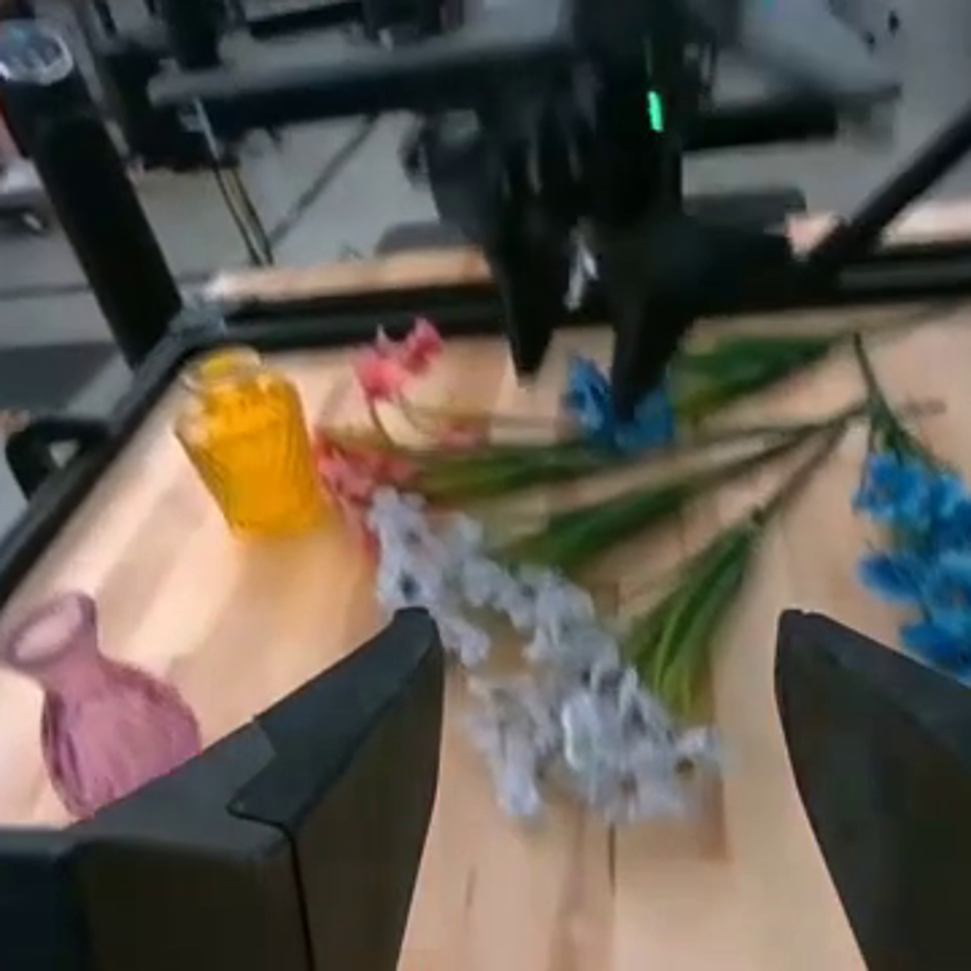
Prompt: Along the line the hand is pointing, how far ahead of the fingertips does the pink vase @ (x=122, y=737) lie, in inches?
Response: 7.7 in

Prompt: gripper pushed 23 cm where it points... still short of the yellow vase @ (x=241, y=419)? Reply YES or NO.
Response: YES

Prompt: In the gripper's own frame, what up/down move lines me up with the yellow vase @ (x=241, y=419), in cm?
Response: 7.3 cm down

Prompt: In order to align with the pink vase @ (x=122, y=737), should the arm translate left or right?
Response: left

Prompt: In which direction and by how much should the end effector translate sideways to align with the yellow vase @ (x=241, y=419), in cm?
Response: 17.6 cm left

